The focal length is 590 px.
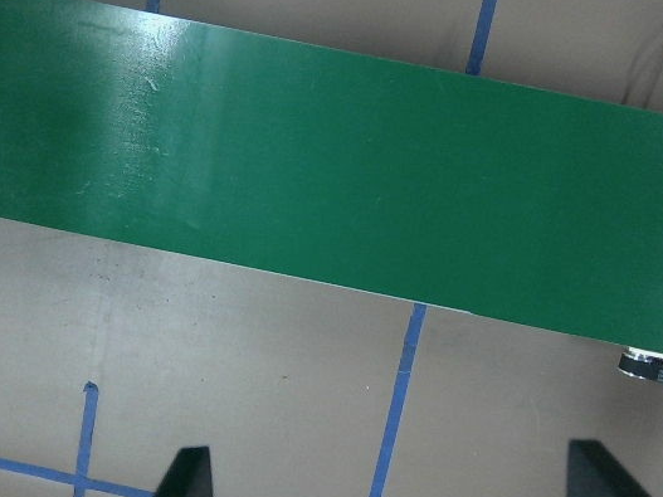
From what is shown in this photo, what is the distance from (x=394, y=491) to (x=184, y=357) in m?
0.206

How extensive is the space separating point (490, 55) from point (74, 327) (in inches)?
15.32

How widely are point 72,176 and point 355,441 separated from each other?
295 mm

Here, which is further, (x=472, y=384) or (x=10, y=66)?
(x=472, y=384)

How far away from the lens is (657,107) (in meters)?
0.421

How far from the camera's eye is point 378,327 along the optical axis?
46.4 cm

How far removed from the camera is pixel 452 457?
0.478m

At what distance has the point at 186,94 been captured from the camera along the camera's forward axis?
373 millimetres

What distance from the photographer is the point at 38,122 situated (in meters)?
0.384

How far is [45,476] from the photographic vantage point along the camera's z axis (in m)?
0.507

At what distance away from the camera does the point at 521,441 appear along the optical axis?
47.1 centimetres

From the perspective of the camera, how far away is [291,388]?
478mm

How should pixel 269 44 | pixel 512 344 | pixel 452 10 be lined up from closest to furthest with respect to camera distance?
pixel 269 44 → pixel 452 10 → pixel 512 344

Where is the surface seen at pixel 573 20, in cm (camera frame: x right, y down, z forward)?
(17.4, -16.4, 41.6)

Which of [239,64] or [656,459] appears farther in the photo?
[656,459]

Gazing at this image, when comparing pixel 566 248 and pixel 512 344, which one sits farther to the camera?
pixel 512 344

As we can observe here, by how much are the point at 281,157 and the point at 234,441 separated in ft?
0.823

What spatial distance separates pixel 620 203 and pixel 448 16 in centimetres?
18.0

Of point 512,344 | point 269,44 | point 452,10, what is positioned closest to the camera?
point 269,44

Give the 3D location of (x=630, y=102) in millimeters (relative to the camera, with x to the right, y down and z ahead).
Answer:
(219, -107, 422)

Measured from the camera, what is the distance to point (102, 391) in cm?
49.0

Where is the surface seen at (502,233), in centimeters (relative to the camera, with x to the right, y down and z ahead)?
(10.9, -1.0, 37.2)

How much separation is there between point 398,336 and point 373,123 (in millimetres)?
179
